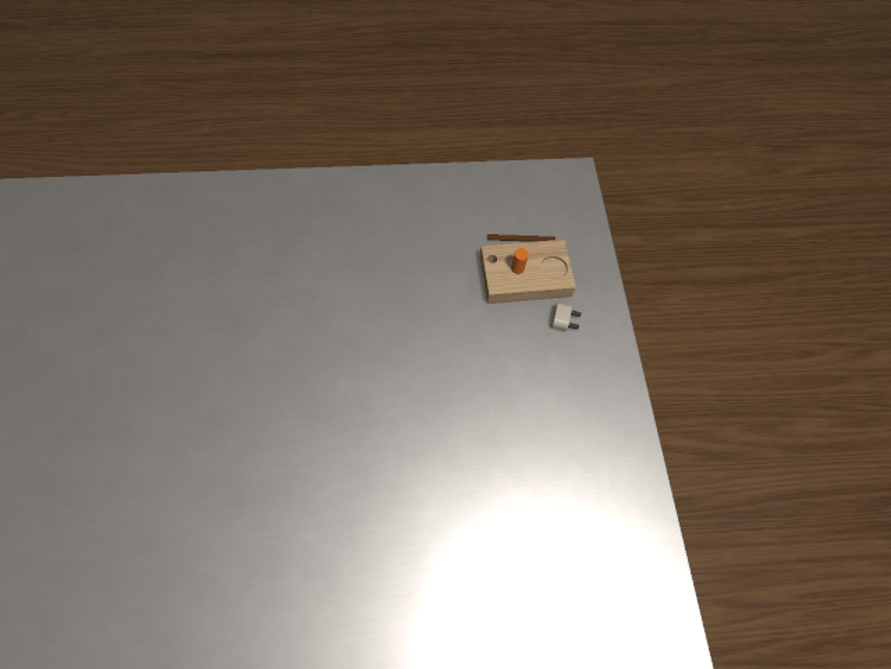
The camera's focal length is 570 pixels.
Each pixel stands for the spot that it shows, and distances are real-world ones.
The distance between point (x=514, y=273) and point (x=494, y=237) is 9.2 cm.
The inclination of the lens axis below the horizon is 65°.
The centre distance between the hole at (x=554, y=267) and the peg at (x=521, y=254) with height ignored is 5.7 cm.
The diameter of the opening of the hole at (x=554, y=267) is 4.2 cm.
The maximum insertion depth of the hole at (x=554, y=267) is 0.6 cm.
